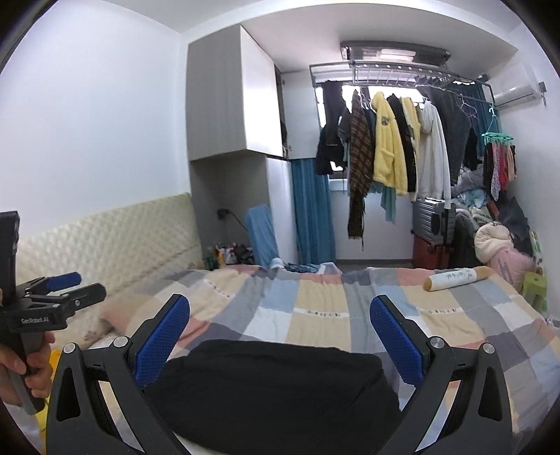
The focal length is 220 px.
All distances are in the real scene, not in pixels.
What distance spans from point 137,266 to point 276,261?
883 mm

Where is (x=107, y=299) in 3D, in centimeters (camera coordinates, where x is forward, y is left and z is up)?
(69.5, 76.0, -29.1)

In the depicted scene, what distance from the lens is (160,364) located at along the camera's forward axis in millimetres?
70

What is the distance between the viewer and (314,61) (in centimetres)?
161.1

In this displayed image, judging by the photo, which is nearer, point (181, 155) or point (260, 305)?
point (260, 305)

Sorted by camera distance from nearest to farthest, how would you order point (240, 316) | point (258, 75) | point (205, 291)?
point (240, 316) < point (205, 291) < point (258, 75)

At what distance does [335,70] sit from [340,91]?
0.666 meters

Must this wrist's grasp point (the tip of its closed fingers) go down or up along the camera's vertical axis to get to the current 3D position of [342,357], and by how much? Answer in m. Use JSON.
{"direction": "down", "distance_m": 0.251}

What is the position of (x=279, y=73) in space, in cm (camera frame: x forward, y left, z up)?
(183.5, -0.5, 171.2)

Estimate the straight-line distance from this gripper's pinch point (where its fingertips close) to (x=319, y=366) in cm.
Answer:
36.6

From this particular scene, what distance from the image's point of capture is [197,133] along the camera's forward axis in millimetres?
1256

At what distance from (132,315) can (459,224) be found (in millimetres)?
2343

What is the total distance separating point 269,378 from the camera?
1.174ft

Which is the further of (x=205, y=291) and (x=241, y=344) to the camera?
(x=205, y=291)

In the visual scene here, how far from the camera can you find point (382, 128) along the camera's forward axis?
1.123 m

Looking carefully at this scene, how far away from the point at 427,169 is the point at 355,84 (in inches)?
39.04

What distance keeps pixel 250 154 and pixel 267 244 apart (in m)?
0.651

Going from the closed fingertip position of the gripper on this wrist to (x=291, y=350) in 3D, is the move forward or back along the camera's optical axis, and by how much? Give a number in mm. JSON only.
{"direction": "forward", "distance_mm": 327}

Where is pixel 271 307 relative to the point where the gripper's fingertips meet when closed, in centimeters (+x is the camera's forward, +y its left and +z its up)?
(70.3, 3.0, -26.2)

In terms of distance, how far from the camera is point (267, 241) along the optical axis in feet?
4.818

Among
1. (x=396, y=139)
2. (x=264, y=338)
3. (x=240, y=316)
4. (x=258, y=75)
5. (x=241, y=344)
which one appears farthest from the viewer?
(x=258, y=75)

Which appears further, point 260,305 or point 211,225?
point 211,225

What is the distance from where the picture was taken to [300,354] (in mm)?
438

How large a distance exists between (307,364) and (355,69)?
189.6 centimetres

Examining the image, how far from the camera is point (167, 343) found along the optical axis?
0.268 feet

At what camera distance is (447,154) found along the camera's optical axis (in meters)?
1.026

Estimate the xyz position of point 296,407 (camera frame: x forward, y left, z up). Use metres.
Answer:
(0.292, -0.032, -0.312)
